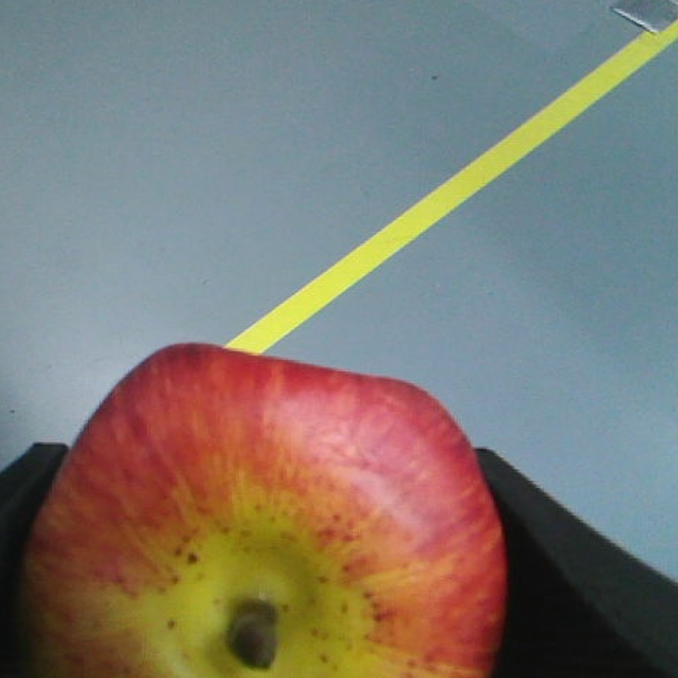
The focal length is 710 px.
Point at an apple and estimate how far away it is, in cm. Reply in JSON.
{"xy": [256, 521], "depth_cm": 8.6}
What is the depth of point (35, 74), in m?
1.611
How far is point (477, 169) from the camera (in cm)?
136.5
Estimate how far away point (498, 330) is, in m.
1.212
